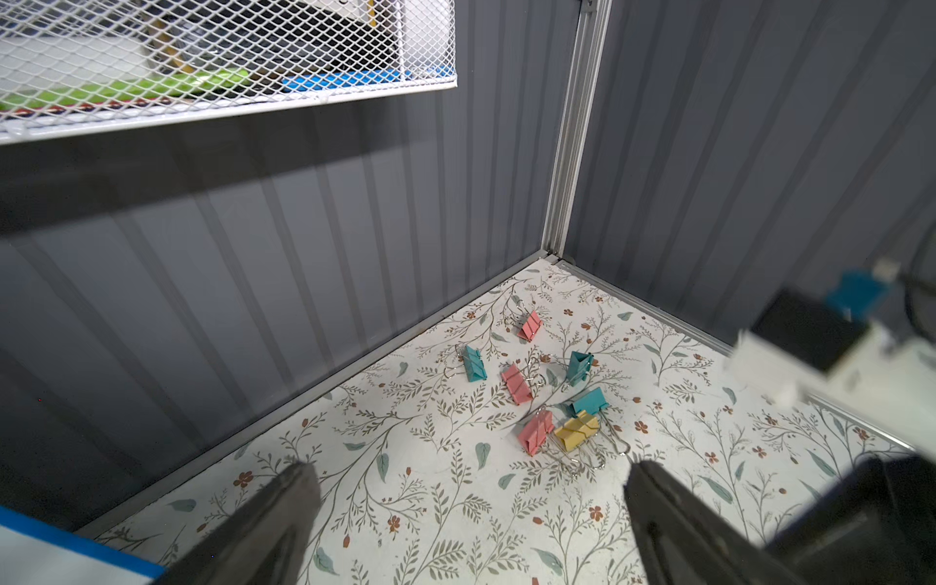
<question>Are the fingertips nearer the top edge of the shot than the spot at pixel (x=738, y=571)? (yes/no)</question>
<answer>yes</answer>
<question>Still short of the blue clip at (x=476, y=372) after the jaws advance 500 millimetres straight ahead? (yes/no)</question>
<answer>no</answer>
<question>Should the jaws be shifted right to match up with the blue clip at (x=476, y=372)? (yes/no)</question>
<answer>yes</answer>
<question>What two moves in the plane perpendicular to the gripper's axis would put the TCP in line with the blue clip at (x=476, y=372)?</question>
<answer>12 millimetres right, 218 millimetres down</answer>
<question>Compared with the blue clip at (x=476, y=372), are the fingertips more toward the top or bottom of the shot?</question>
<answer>bottom</answer>
